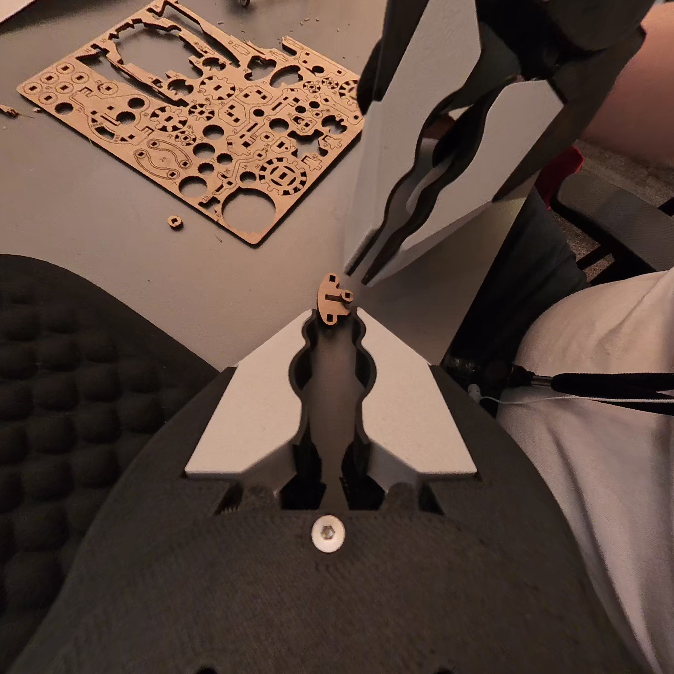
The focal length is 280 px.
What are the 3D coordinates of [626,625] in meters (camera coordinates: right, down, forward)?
(0.155, 0.154, 0.151)

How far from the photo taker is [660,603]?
0.457ft

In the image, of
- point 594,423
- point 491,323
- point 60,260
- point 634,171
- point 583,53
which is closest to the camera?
point 583,53

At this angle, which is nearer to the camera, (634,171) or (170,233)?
(170,233)

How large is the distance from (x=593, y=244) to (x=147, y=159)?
1.531 metres

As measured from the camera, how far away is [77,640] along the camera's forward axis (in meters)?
0.039

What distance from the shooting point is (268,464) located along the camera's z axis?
0.067 metres

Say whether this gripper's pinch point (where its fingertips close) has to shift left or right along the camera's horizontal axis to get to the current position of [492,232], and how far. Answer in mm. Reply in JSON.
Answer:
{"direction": "right", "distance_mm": 106}

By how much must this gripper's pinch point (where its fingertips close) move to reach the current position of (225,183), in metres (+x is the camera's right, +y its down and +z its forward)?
(-0.067, -0.079, 0.019)

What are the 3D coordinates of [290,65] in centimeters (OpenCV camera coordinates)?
(-3.5, -20.2, 21.0)

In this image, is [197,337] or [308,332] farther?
[197,337]

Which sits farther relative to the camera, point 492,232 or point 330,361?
point 492,232

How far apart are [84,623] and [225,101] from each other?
9.98 inches

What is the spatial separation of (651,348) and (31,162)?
40.0 centimetres

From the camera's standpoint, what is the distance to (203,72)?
196mm

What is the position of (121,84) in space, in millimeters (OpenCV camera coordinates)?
(-140, -164, 184)

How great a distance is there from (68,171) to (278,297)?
144 millimetres

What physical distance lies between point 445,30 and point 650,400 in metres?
0.206

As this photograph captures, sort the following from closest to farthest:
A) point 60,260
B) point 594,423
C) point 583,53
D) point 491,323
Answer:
point 583,53 → point 60,260 → point 594,423 → point 491,323

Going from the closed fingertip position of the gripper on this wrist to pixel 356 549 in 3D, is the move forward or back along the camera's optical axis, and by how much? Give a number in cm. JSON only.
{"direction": "back", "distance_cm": 10.5}

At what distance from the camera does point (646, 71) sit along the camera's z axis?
0.635ft

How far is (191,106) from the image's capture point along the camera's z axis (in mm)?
186

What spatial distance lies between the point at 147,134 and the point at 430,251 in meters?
0.191

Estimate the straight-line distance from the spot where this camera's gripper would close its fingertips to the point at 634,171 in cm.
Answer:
192.2

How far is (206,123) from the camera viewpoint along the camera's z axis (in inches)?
7.23

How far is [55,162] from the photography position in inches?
6.50

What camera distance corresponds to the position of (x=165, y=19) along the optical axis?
20.4cm
